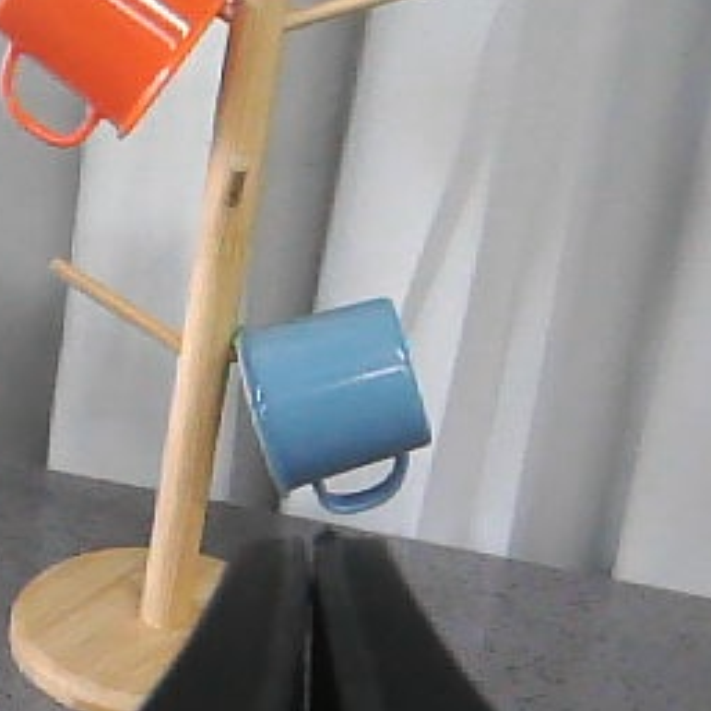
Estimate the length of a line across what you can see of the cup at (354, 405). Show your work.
Physical size ≈ 6.6 cm
Endpoints: (258, 431), (415, 389)
Apparent size = √((415 - 258)² + (431 - 389)²) = 163 px
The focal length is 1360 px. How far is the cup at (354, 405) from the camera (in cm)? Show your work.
Depth = focal length × physical size / apparent size = 1360 × 6.6 / 163 = 55.1 cm
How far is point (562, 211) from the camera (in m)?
0.69
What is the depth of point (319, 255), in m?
0.73
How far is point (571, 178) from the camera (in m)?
0.68
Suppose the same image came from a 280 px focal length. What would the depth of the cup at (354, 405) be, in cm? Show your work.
Depth = focal length × physical size / apparent size = 280 × 6.6 / 163 = 11.3 cm
